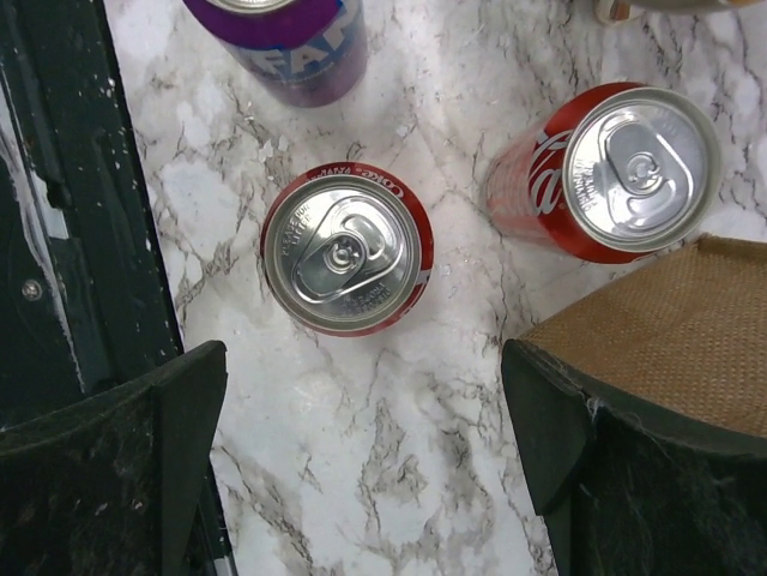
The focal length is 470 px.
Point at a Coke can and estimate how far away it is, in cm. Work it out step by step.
Pixel: (608, 180)
Edges: (578, 257), (634, 83)
Apparent span = √((634 − 578)² + (257 − 83)²) = 183 px
Actual span ≈ 6.0 cm
Depth = focal length × actual span / apparent span = 470 × 6.0 / 183 = 15.4 cm
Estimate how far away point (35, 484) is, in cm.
6.5
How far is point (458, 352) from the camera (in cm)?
28.4
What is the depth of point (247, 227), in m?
0.274
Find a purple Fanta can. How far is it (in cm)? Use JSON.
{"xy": [305, 47], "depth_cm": 17.2}
